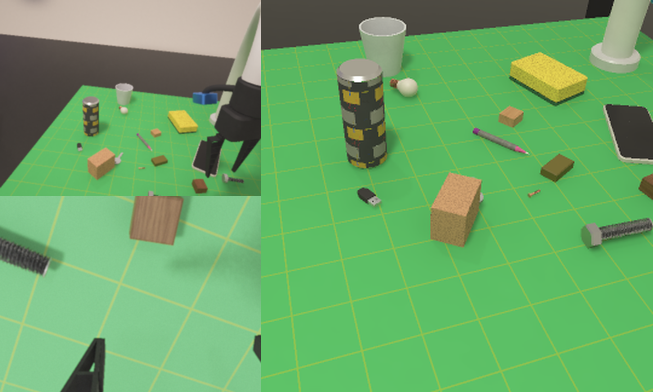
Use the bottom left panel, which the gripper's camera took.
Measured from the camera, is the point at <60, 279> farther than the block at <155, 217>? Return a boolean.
true
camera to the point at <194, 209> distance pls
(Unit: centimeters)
23.6 centimeters or so.
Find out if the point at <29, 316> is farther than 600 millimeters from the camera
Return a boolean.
false
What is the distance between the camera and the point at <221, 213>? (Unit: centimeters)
Roughly 23.7 centimeters.
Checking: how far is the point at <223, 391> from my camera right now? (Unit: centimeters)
The camera is 29.6 centimeters from the point at <223, 391>.
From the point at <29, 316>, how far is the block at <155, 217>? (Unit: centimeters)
~12.1 centimeters
